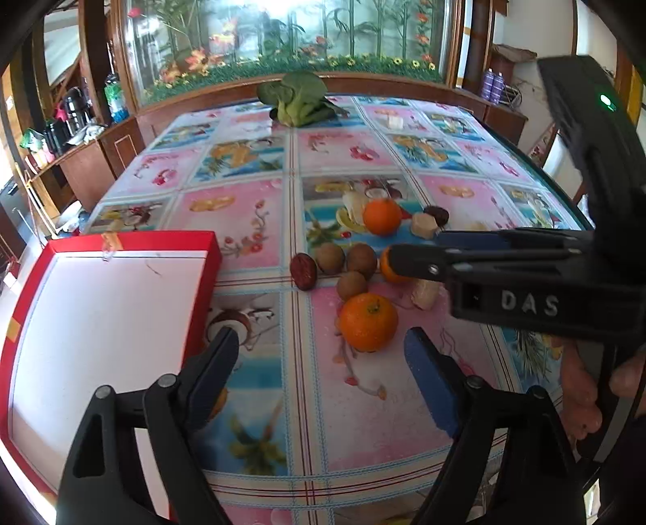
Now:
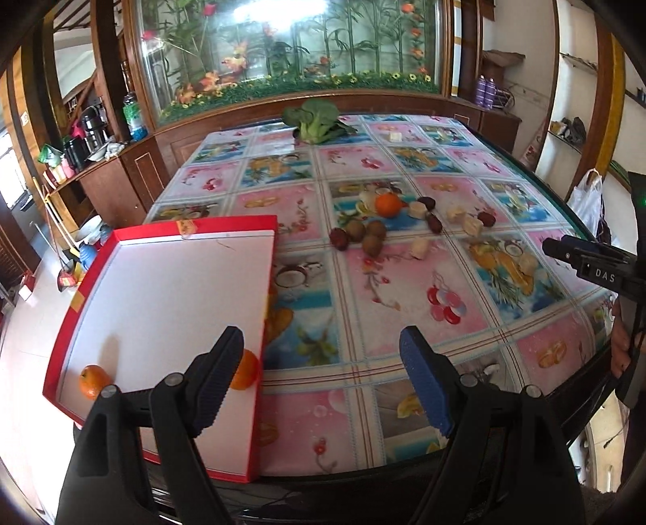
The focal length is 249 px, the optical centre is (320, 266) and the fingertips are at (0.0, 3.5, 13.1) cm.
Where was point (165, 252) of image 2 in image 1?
[94, 271]
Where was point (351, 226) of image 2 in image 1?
[323, 252]
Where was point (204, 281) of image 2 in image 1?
[122, 322]
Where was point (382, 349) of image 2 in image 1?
[351, 460]
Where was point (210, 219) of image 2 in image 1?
[139, 232]
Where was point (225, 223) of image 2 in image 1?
[152, 238]
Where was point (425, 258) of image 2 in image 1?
[432, 308]
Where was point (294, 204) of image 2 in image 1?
[252, 208]
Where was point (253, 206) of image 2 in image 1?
[199, 210]
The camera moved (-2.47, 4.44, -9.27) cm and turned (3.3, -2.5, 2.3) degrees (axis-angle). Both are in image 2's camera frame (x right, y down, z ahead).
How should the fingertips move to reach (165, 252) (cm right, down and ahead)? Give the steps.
In image 1: (94, 271)
Lens distortion: too large to triangulate
Estimated depth ≈ 27.5 cm
Right of the camera ≈ -19.8 cm
Down from the camera ≈ -1.8 cm
From the fingertips = (right, down, depth) − fingertips = (-19.8, -1.8, 27.5) − (0.0, 3.5, 13.1) = (-19.8, -5.3, 14.4) cm
Would the fingertips close on that exact spot? no
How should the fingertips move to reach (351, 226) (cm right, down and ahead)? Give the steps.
In image 1: (323, 252)
Lens distortion: small
Without the rotation = (323, 252) rotated by (-3.3, 2.5, -2.3) degrees = (334, 266)
Parallax in y = 266 − 226 = 40 px
Pixels from centre = 266 − 266 = 0 px
Depth = (focal length × move down − pixels from centre × move ahead) ÷ parallax = (249 × 4.44 − 0 × (-9.27)) ÷ 40 = (1105.56 − 0) ÷ 40 = 1105.56 ÷ 40 = 27.6 cm
Right of the camera = (x − centre x) × depth ÷ focal length = (351 − 320) × 27.6 ÷ 249 = 3.4 cm
Down from the camera = (y − centre y) × depth ÷ focal length = (226 − 266) × 27.6 ÷ 249 = -4.4 cm
From the fingertips = (right, down, depth) − fingertips = (3.4, -4.4, 27.6) − (0.0, 3.5, 13.1) = (3.4, -7.9, 14.5) cm
Would the fingertips close on that exact spot? no
